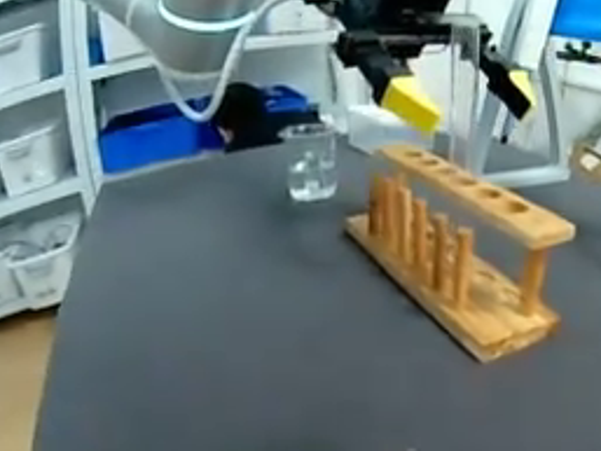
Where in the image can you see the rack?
(454, 246)

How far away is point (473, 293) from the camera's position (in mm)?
344

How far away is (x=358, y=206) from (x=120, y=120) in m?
1.970

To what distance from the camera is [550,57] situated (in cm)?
53.5

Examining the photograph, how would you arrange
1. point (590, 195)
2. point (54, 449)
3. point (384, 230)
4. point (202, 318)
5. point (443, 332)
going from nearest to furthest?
point (54, 449) < point (443, 332) < point (202, 318) < point (384, 230) < point (590, 195)

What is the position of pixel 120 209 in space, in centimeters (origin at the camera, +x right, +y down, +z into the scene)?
(-26.2, -3.2, 68.0)

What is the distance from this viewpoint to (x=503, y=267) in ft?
1.326

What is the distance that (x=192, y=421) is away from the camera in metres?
0.281

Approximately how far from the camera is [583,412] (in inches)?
9.07

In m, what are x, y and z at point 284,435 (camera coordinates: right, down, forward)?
(-0.014, 0.115, 0.259)

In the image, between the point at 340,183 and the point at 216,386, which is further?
the point at 340,183

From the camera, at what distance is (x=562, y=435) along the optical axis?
219 mm

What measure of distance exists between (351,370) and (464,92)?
8.35 inches

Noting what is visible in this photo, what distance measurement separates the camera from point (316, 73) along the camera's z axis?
8.268 ft

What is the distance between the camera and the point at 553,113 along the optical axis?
22.59 inches

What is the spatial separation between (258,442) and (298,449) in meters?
0.024

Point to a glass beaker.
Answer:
(312, 160)

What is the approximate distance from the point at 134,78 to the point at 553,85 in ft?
7.105

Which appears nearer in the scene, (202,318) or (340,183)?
(202,318)
